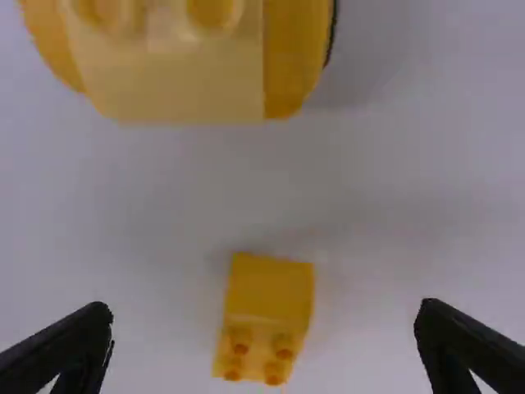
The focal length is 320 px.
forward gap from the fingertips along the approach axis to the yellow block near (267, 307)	0.013 m
